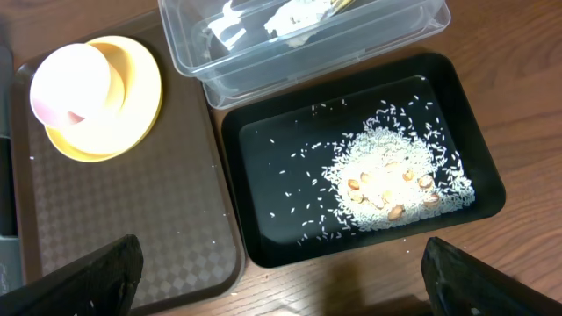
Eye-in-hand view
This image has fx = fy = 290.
Hey, how wide's the black tray?
20cm
In the real world, how long is the black tray?
28cm
